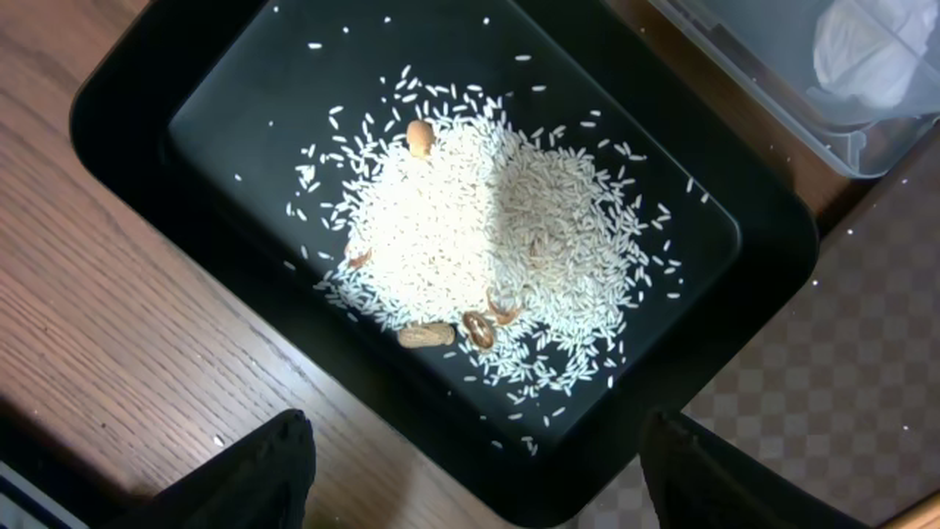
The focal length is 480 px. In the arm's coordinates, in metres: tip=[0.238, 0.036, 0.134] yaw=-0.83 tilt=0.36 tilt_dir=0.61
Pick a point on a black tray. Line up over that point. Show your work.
Black tray: pixel (171, 130)
Spot straight below the gripper: (458, 305)
Offset right in the picture ≈ -0.137 m
Offset up in the picture ≈ 0.083 m
Picture right, in the arm's axes = (cos(yaw), sin(yaw)) = (cos(-0.83), sin(-0.83)) = (0.675, -0.738)
Picture up, in the arm's axes = (-sin(yaw), cos(yaw)) = (0.738, 0.675)
Move = offset right · picture right + offset up · picture up = -0.137 · (0.675, -0.738) + 0.083 · (0.738, 0.675) = (-0.031, 0.157) m
Target = tip + move = (0.238, 0.036) + (-0.031, 0.157) = (0.207, 0.193) m
Length of the move = √((-0.031)² + 0.157²) = 0.160 m
Lined up before the move (within 0.02 m)? 0.160 ≥ 0.02, so no
